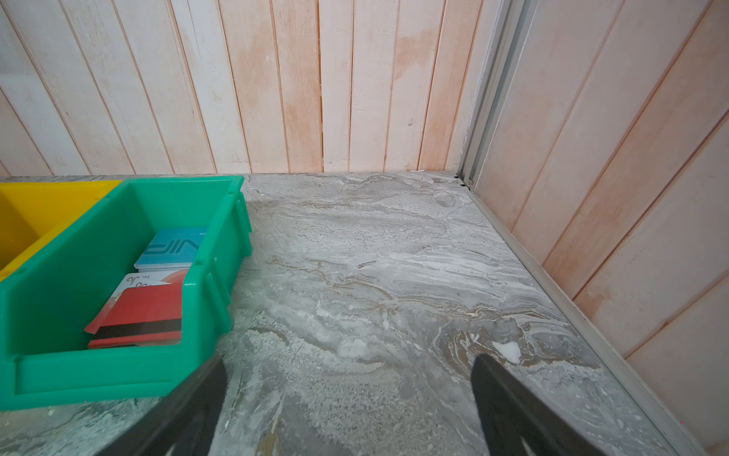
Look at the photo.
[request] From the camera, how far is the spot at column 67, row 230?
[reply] 20 cm
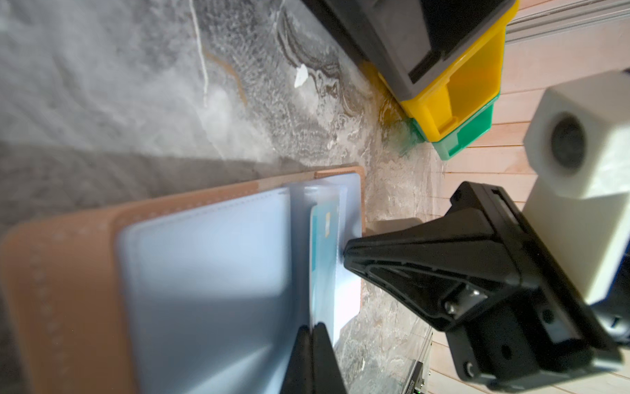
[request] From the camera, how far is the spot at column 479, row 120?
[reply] 33 cm
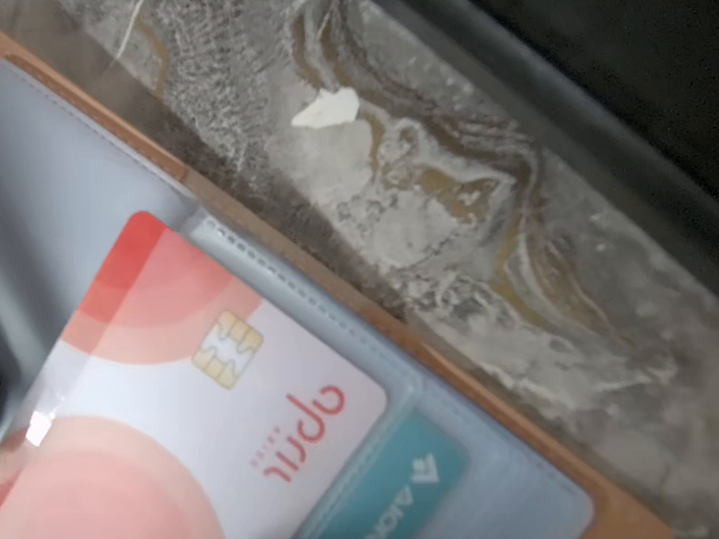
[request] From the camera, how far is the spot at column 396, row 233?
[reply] 10 cm
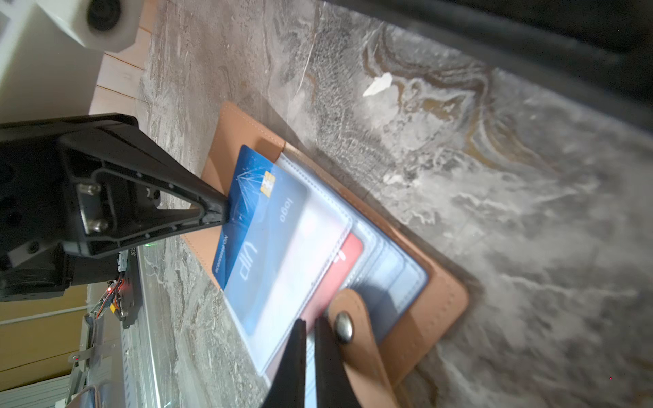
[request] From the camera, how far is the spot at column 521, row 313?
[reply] 6 cm
